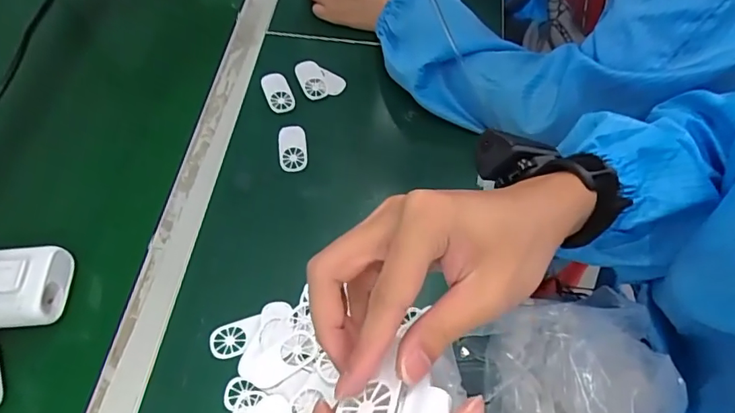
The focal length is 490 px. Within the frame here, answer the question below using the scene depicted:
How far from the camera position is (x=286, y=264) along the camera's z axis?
47.2 cm

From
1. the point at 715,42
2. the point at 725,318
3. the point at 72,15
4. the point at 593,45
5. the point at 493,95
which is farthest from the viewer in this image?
the point at 72,15

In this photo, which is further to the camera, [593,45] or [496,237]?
[593,45]

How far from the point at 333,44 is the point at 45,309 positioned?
1.398 feet

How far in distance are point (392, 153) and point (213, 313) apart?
10.03 inches

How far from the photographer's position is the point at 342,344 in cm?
24.0

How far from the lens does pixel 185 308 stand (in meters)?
0.446

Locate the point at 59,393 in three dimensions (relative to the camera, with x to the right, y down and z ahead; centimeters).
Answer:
(-28.1, 17.0, 45.0)

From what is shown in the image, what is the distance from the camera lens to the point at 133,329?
438mm

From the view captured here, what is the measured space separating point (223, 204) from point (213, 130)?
9.8cm

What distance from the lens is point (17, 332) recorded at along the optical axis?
43.5 centimetres

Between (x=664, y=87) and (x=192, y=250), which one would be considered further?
(x=192, y=250)

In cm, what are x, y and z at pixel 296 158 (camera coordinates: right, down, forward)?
(-7.6, -5.2, 53.1)

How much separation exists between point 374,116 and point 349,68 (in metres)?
0.074

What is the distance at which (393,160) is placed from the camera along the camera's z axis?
553 millimetres

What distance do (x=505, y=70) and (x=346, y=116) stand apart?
0.180 m

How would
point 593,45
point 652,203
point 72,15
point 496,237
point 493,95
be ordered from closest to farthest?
point 496,237 → point 652,203 → point 593,45 → point 493,95 → point 72,15

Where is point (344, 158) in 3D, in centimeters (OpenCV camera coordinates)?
(-2.5, -5.3, 54.0)

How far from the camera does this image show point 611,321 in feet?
1.207

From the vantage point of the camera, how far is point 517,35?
0.923 metres

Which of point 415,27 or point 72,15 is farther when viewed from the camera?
point 72,15

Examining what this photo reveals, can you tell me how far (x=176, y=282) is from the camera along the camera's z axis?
17.99 inches

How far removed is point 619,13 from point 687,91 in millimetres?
93
